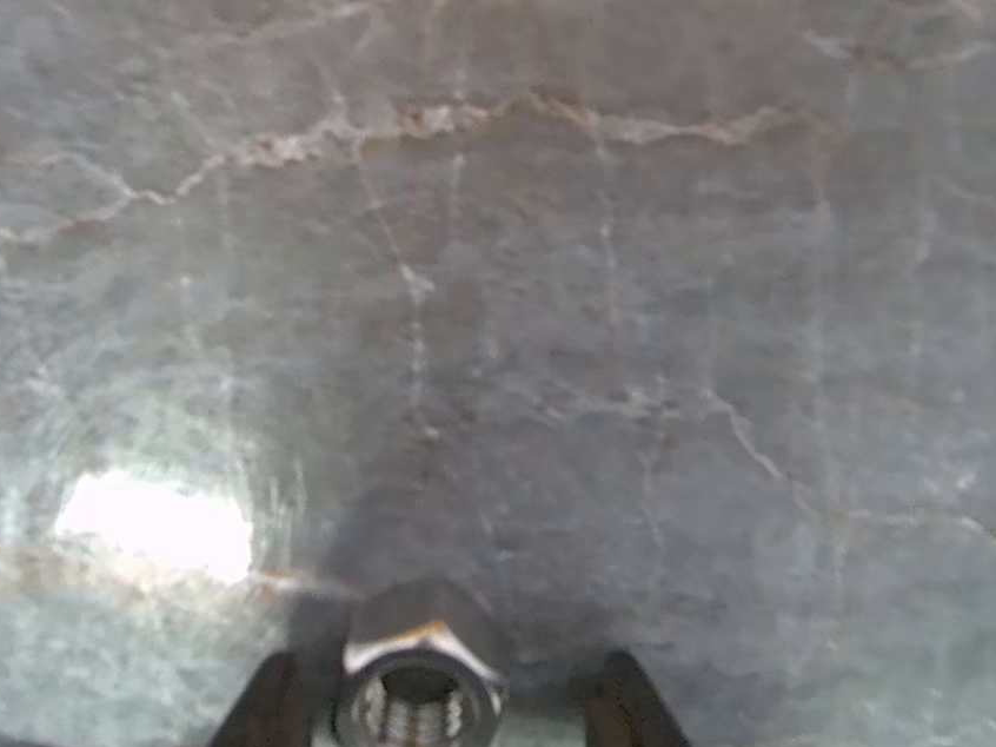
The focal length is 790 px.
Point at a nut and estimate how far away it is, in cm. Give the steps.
Position in the image: (430, 653)
Opposite edges: (343, 671), (505, 696)
Apparent span = sqrt((505 - 343)^2 + (696 - 671)^2) = 164 px
Actual span ≈ 1.9 cm
Distance from the camera = focal length * actual span / apparent span = 790 * 1.9 / 164 = 9.2 cm
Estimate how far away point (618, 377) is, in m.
0.087
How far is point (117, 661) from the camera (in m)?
0.095
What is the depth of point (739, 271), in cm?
8.4
